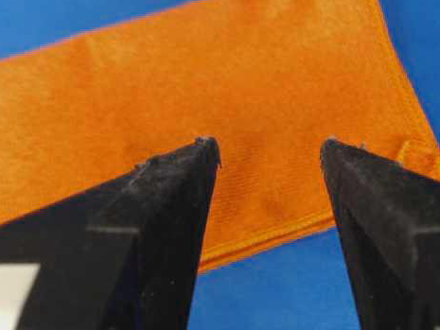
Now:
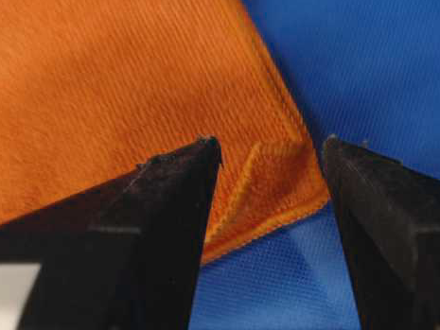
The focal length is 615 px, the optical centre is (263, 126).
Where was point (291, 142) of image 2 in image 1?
[425, 149]
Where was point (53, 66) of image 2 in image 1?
[264, 73]
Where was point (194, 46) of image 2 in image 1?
[362, 76]
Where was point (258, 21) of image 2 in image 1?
[404, 68]
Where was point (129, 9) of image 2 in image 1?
[320, 45]
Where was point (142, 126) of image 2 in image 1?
[321, 122]
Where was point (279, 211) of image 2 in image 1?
hidden
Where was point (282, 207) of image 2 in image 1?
hidden
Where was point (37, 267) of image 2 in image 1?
on the gripper
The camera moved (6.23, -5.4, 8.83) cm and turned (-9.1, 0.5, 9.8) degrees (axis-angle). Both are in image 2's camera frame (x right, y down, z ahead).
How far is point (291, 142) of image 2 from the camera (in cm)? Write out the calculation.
In image 1: (425, 149)
Lens distortion: small
Corrected for the turn = (425, 149) rotated by (9.1, -0.5, -9.8) degrees = (414, 24)
Shift in x = 414 - 291 = 123 px
Pixels from centre = 414 - 263 = 151 px
Depth = (focal length * move right - pixels from centre * move ahead) / shift = (615 * 6.23 - 151 * 8.83) / 123 = (3831.45 - 1333.33) / 123 = 2498.12 / 123 = 20.3 cm
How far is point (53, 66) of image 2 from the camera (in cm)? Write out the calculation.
In image 1: (264, 73)
Lens distortion: small
Corrected for the turn = (264, 73) rotated by (9.1, -0.5, -9.8) degrees = (241, -26)
Shift in x = 241 - 53 = 188 px
Pixels from centre = 241 - 263 = -22 px
Depth = (focal length * move right - pixels from centre * move ahead) / shift = (615 * 6.23 - (-22) * 8.83) / 188 = (3831.45 - (-194.26)) / 188 = 4025.71 / 188 = 21.4 cm
